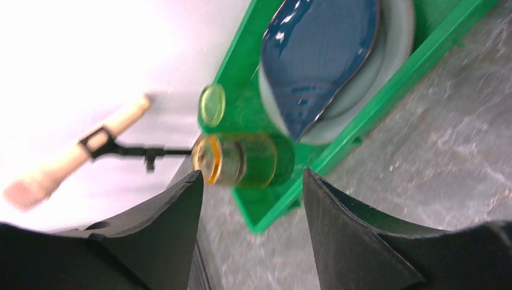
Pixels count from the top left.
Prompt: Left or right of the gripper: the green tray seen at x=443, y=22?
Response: Right

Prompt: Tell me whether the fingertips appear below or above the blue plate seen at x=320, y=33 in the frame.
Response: Below

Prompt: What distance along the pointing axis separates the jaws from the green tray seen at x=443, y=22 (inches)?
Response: 4.4 inches

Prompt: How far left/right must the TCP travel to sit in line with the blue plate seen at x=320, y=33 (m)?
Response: 0.080 metres right

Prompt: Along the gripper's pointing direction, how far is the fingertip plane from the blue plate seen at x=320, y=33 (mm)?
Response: 216 millimetres

